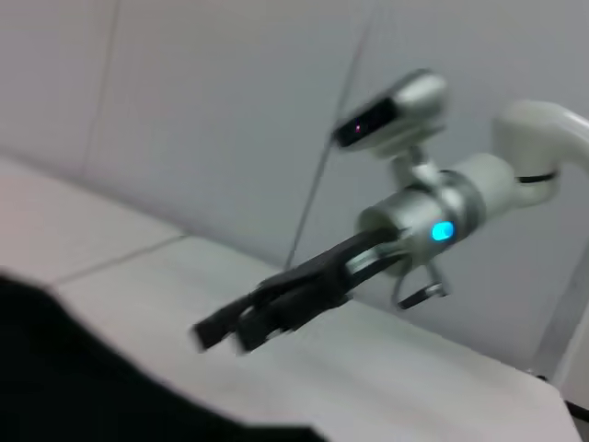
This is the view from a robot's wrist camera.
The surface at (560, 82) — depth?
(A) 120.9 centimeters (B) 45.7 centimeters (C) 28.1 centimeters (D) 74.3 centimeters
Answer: (D)
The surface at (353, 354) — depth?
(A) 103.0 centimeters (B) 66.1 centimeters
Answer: (B)
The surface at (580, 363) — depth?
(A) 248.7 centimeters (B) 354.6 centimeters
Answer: (A)
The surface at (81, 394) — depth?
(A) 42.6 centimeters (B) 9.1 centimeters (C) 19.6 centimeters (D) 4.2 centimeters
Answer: (A)
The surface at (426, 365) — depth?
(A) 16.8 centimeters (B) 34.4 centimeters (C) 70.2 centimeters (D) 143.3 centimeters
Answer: (C)
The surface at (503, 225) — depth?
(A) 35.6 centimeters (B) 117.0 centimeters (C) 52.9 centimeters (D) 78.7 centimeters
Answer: (D)
